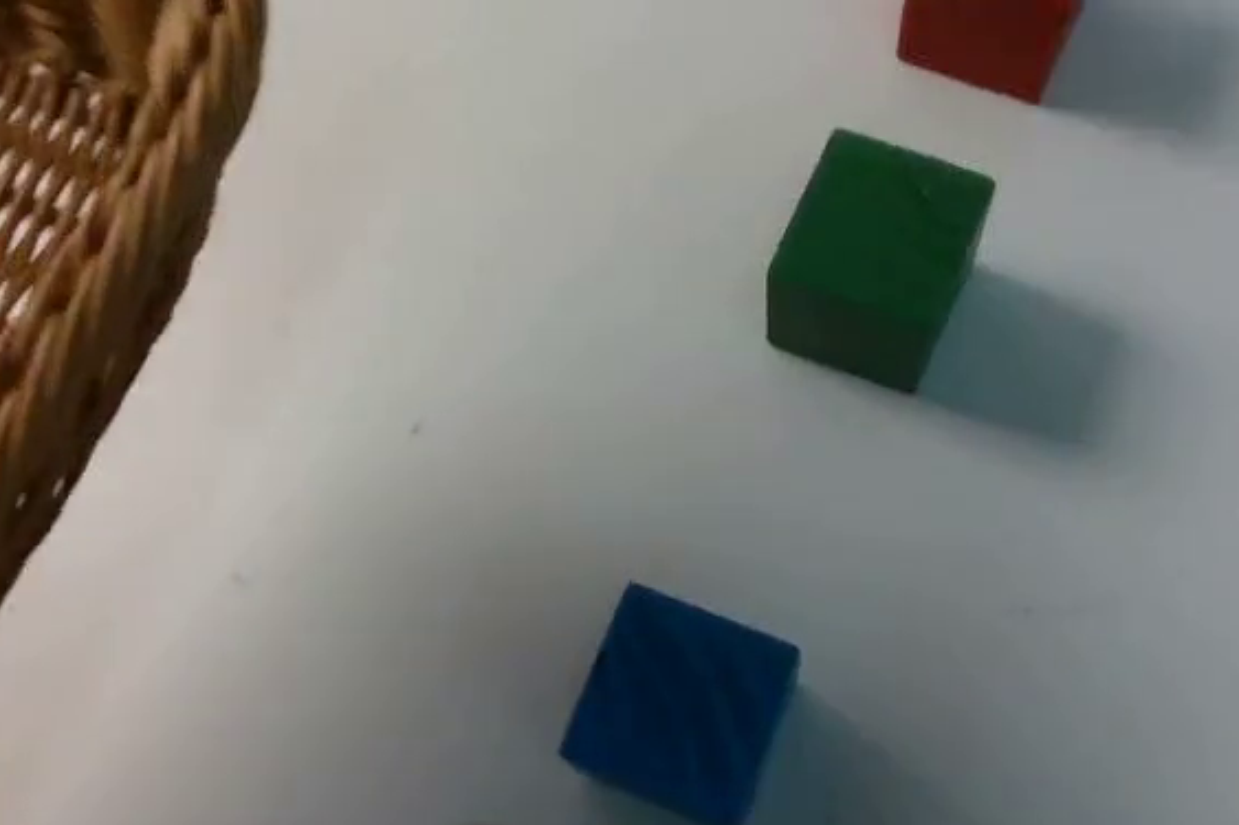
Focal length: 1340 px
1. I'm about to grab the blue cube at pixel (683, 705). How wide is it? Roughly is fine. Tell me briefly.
Roughly 2 inches.
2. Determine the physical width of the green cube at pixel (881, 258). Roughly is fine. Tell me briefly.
Around 2 inches, I'd say.
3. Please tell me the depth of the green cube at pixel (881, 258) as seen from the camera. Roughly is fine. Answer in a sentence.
That's 15 inches.
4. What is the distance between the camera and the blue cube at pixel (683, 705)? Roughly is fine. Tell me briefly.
About 14 inches.
